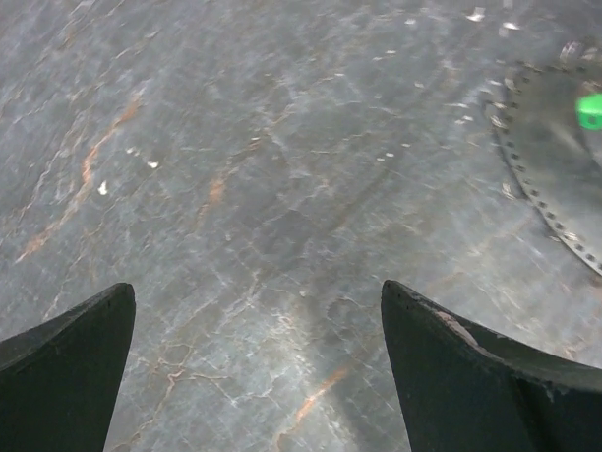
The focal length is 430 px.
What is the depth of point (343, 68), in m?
0.32
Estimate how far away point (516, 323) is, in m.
0.30
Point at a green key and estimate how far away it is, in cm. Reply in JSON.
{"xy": [594, 105], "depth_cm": 29.3}
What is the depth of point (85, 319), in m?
0.11
